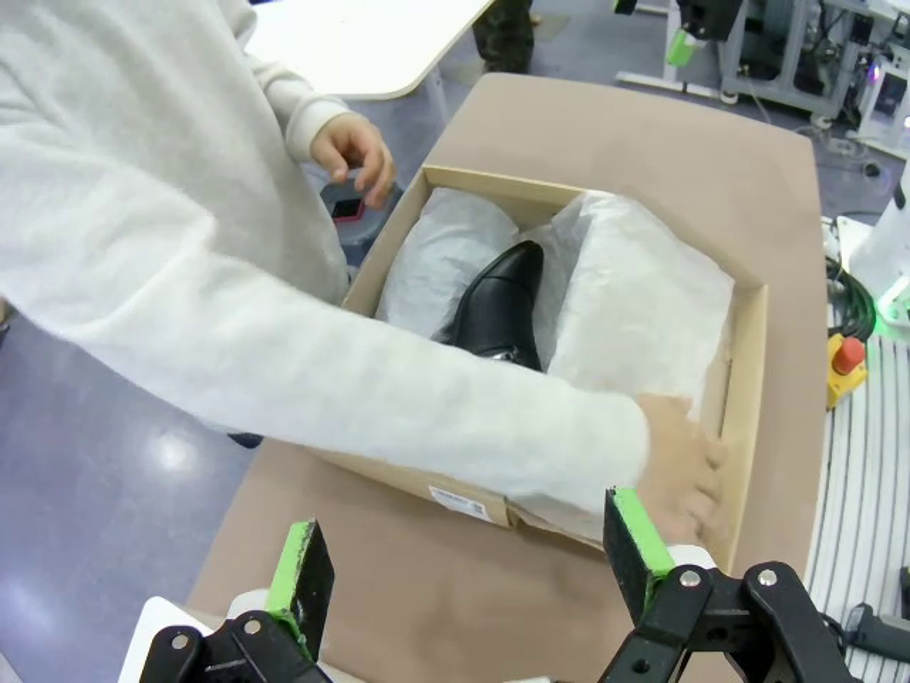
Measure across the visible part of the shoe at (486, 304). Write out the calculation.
Actual span ≈ 7.5 cm
Edge pixels: (459, 304), (533, 305)
Apparent span = √((533 - 459)² + (305 - 304)²) = 74 px
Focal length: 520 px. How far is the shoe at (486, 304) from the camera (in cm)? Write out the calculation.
Distance from the camera = focal length · actual span / apparent span = 520 · 7.5 / 74 = 52.7 cm
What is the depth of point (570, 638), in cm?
41.4
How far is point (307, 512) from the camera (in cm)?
51.1
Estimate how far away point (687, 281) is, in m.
0.51
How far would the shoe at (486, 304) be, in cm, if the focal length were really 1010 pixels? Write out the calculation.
Distance from the camera = focal length · actual span / apparent span = 1010 · 7.5 / 74 = 102.4 cm
